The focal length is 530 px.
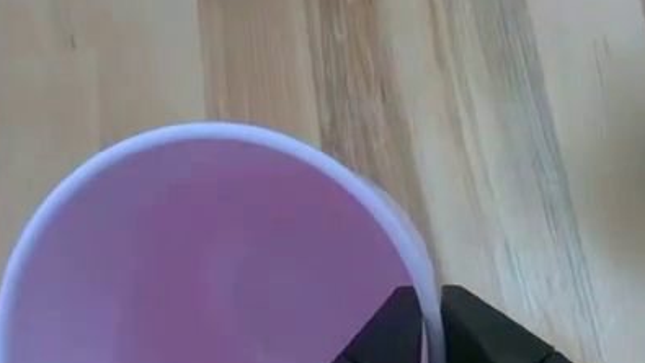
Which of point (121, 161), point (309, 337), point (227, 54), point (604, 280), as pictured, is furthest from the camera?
point (227, 54)

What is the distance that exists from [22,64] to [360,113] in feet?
0.470

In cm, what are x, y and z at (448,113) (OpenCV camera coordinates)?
(4.8, -2.6, 20.1)

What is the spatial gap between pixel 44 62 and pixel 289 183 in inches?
6.34

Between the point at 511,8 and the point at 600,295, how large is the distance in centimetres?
11.5

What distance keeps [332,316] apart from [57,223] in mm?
68

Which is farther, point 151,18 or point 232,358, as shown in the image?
point 151,18

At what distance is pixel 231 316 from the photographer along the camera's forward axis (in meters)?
0.144

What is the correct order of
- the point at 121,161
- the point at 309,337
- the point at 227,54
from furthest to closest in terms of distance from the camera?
1. the point at 227,54
2. the point at 309,337
3. the point at 121,161

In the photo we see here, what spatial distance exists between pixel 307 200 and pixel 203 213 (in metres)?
0.025

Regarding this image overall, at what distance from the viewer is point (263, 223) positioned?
13.7 cm

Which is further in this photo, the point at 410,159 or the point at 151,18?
the point at 151,18

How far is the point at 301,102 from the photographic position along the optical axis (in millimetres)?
211

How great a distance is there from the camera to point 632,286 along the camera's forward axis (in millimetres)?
174

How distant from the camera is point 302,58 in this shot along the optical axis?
21.6cm

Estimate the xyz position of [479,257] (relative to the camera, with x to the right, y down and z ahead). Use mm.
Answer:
(57, 27, 185)

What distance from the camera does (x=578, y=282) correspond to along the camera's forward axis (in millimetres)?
177

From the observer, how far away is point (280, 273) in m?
0.142

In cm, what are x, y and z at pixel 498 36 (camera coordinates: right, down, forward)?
(7.0, -5.7, 20.5)

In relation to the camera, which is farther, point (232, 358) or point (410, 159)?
point (410, 159)

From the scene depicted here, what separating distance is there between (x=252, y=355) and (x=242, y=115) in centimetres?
10.2

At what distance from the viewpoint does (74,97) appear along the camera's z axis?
227mm

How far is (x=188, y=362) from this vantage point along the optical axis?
137mm
